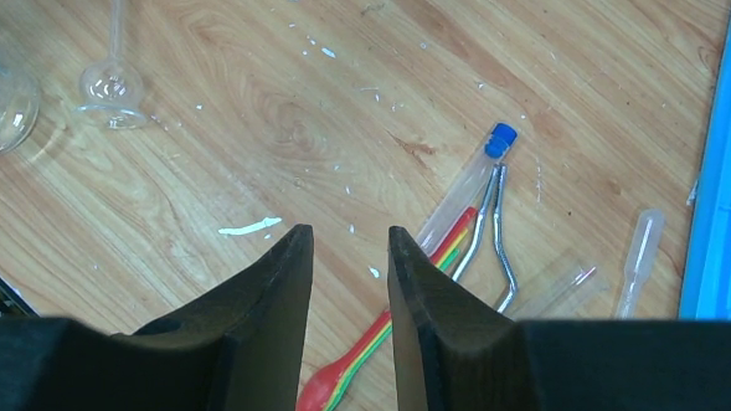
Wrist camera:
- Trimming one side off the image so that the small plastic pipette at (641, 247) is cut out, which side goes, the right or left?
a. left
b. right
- b
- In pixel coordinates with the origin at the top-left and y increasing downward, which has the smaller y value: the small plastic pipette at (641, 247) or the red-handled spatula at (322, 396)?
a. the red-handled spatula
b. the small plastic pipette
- b
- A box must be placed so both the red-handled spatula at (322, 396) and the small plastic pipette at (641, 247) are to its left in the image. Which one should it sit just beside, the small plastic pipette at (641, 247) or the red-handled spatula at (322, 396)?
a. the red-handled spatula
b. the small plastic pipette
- b
